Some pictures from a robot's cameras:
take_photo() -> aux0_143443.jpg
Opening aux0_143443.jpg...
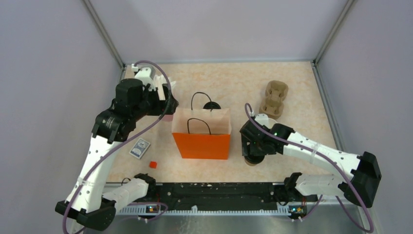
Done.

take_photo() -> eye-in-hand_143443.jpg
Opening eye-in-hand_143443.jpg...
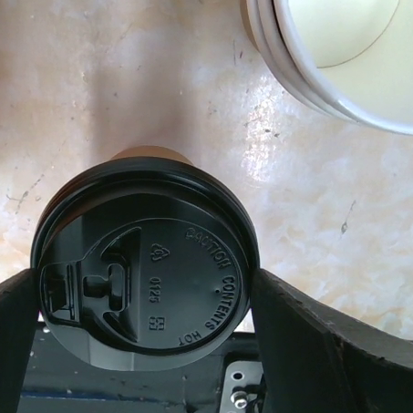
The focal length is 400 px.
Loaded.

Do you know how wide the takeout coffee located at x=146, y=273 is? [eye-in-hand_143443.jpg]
about 7.6 centimetres
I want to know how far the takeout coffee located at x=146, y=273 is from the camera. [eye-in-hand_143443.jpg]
about 13.4 centimetres
